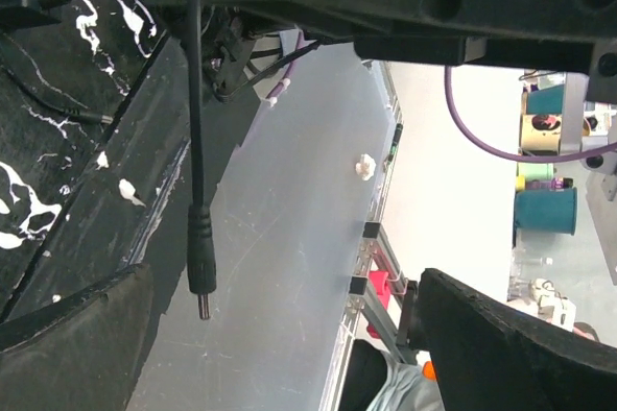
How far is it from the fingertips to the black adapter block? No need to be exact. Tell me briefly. approx 0.20 metres
